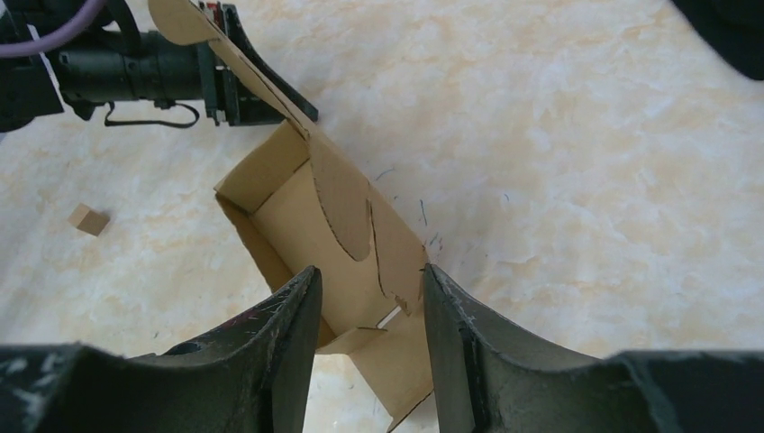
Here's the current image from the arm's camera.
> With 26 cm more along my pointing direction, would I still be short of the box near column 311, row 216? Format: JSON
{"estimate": false}
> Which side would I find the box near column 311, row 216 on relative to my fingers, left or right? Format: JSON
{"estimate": "left"}
